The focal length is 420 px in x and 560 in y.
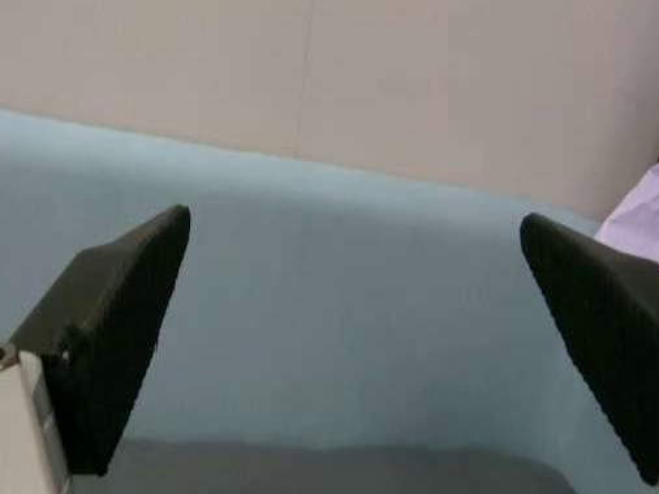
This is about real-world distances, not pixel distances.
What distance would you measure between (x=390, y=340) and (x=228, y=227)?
1.077 feet

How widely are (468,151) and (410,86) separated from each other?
13.9 centimetres

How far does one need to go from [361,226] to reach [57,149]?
47.1cm

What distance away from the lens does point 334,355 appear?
2.513 feet

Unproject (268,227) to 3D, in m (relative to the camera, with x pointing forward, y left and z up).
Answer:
(0.681, 0.098, 0.024)

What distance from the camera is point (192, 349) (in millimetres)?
716

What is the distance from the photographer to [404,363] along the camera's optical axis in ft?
2.60

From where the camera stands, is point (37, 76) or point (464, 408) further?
point (464, 408)

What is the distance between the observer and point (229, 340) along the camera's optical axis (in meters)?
0.72

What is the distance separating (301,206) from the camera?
0.68 m

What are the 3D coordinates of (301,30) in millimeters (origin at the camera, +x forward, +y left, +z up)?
(647, 43, 253)

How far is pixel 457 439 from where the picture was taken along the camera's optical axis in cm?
85.2

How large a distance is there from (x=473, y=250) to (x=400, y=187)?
0.15 meters

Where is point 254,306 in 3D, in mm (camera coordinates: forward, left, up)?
(713, 127, -76)

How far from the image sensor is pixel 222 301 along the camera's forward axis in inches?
27.62

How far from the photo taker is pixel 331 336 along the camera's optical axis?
0.75 metres

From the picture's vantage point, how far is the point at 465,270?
0.74 m

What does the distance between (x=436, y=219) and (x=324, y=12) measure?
31.3 cm

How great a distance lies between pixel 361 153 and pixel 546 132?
0.35 metres
